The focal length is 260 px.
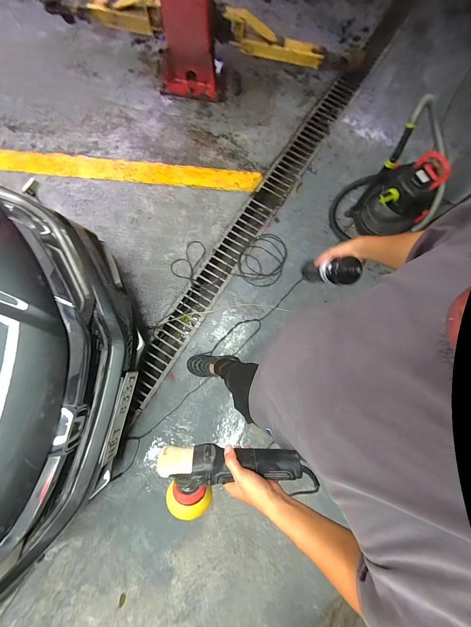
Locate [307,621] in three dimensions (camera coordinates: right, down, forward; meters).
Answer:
(0.366, 1.564, 1.333)

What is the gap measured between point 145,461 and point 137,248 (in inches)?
50.25

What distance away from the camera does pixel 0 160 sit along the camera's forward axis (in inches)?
69.98

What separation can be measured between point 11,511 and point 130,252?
1.368 metres

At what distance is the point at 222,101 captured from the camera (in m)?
1.868

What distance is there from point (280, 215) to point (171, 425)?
1.443 meters

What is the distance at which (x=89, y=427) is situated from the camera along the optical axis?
3.472 feet

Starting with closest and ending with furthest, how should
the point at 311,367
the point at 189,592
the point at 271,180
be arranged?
the point at 311,367
the point at 189,592
the point at 271,180

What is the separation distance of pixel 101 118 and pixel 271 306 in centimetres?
184.6

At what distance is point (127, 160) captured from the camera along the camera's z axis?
1.814m

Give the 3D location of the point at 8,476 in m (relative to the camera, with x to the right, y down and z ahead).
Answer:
(-1.006, 0.723, 1.165)

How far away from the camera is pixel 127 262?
165.3 centimetres

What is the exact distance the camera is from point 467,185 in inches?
52.22

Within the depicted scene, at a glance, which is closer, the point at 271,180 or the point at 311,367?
the point at 311,367

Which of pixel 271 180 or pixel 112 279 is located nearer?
pixel 112 279

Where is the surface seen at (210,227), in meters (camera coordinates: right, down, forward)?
(-0.163, -0.562, 1.715)

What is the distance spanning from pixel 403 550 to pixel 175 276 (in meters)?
1.590

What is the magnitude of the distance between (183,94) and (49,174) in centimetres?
108.8

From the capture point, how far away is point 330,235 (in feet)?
5.399

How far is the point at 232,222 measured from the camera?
171.9cm

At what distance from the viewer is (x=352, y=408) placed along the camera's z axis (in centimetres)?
28.8

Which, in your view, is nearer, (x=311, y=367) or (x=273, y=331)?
(x=311, y=367)

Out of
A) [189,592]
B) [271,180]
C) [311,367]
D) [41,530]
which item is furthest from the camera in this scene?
[271,180]
